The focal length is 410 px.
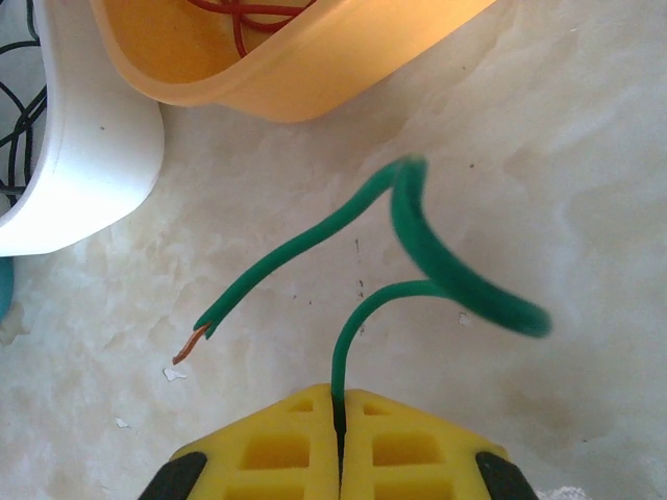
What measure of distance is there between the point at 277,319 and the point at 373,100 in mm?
101

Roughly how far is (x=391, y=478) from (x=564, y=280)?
0.10 meters

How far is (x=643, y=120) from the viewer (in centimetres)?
12.4

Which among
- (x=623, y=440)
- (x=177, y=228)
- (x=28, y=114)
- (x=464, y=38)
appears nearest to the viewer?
(x=623, y=440)

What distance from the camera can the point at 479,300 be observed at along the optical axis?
5.71 inches

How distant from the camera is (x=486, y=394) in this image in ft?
0.47

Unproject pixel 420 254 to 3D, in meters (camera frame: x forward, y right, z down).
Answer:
(0.155, 0.033, 0.000)

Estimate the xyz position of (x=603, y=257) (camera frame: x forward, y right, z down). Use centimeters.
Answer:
(12.8, 8.5, 0.1)

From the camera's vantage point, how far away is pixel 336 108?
0.563ft

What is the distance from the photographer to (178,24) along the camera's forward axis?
0.558ft

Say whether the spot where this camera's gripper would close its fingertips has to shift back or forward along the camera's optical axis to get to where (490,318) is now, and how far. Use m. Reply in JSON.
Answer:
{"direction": "forward", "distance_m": 0.050}

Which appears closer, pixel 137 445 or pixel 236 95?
pixel 236 95

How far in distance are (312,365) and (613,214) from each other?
0.405ft

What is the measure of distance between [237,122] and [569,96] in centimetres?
13.9

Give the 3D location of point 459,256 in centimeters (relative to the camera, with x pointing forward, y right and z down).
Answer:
(14.8, 4.5, 0.1)

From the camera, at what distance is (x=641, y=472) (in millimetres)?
123

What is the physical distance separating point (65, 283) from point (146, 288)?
7.6 centimetres

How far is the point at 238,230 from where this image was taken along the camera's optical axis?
0.638ft

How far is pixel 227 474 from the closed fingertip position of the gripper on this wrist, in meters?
0.04

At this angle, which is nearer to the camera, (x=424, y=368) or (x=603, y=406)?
(x=603, y=406)

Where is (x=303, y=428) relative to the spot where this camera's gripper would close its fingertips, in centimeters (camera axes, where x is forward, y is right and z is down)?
(-2.2, -0.6, -0.5)

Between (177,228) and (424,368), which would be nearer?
(424,368)

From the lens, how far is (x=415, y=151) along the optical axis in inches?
6.14

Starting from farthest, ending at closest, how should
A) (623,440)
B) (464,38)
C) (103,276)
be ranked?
(103,276), (464,38), (623,440)

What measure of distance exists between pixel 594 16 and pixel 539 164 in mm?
49

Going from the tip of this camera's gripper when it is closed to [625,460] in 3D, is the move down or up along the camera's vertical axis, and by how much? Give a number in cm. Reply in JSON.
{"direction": "down", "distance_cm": 2.8}

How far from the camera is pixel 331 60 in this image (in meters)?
0.13
